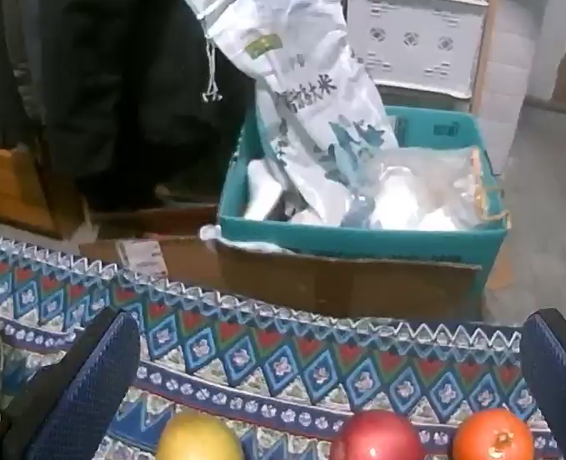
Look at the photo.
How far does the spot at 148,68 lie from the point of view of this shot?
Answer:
72.2 centimetres
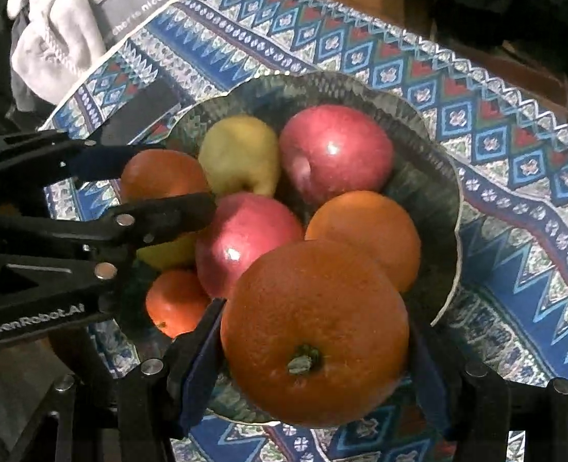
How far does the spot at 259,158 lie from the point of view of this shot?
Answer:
20.5 centimetres
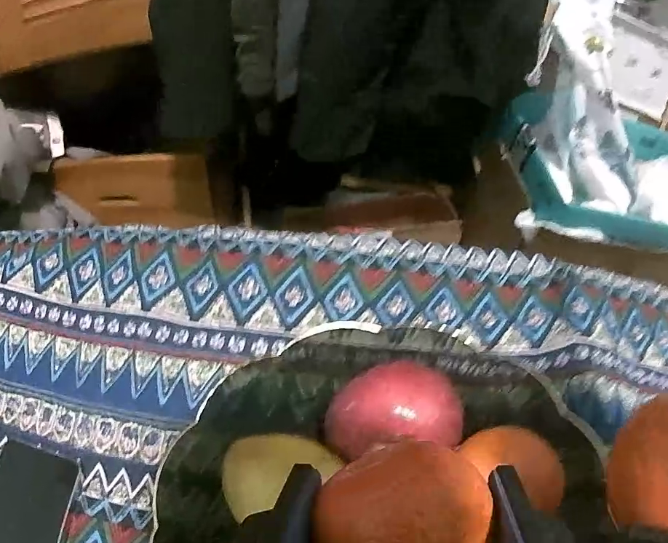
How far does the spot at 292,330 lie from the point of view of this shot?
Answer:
31.2 centimetres
